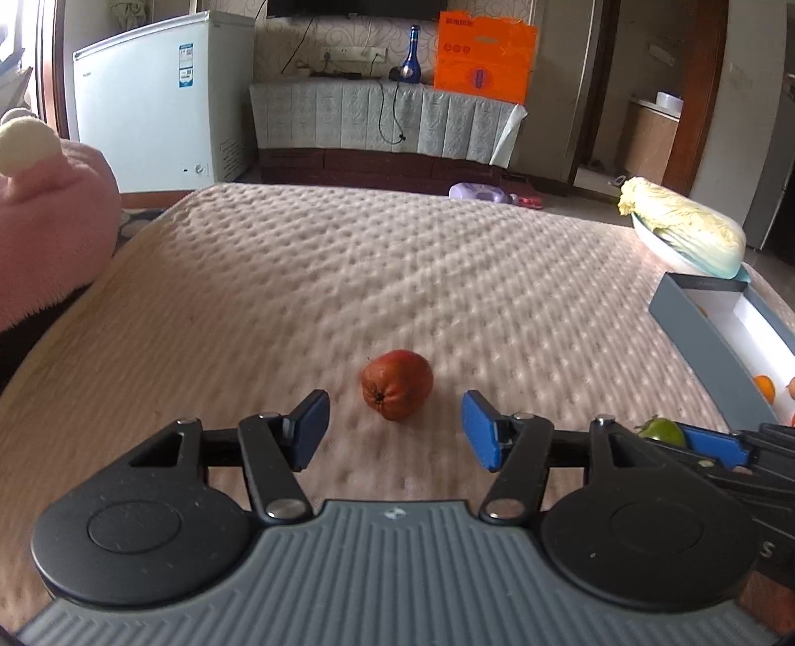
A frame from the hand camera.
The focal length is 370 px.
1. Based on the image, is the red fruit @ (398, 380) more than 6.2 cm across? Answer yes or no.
No.
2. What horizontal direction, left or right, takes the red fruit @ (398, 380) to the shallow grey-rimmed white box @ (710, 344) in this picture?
Right.
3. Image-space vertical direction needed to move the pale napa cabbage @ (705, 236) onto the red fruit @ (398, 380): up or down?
Down.
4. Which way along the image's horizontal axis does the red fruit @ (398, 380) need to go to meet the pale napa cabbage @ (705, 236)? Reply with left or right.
Right.
